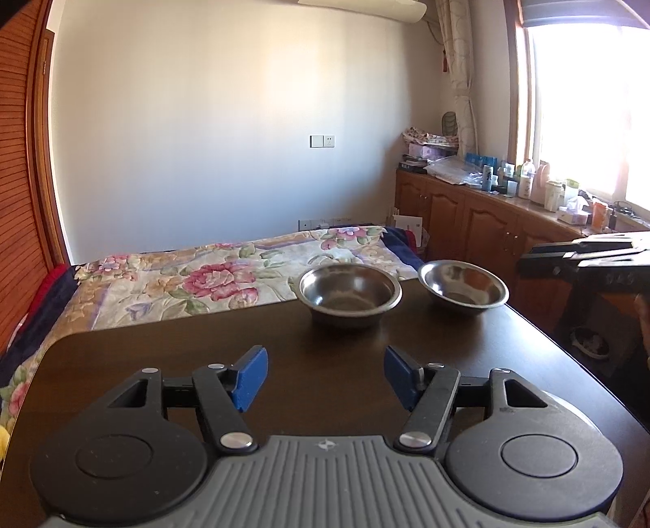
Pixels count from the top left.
How wide is the small steel bowl at pixel (344, 295) from the gripper's point of view (inches)? A rough figure will do. Just the number.
5
what's the real distance the floral blanket at pixel (122, 290) to the small steel bowl at pixel (344, 295)
Use inches. A rough figure will do. Just the number.
35
Say the depth of the floral blanket. Use inches. A rough figure will do. Just the number.
35
